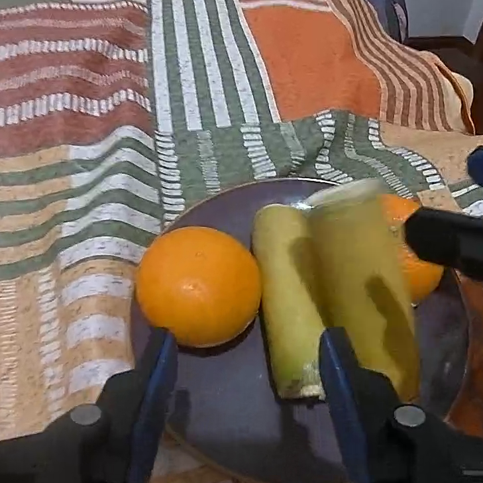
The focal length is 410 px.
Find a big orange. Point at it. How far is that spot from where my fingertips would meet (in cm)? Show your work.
Where the fingertips would meet: pixel (250, 341), depth ≈ 13.1 cm
Big orange: pixel (195, 277), depth ≈ 18.9 cm
Ahead = object depth − fingertip depth = 18.9 − 13.1 = 5.8 cm
Right of the fingertips ≈ -2.6 cm
Down from the fingertips ≈ -1.5 cm
Straight-line distance = √(ahead² + right² + down²) = √(5.8² + (-2.6)² + (-1.5)²) = 6.5 cm
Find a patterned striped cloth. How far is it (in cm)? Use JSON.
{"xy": [18, 164], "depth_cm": 26.5}
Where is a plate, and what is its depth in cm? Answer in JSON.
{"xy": [228, 415], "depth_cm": 18.7}
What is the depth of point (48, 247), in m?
0.237
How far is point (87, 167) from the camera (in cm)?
27.1
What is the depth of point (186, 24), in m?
0.378
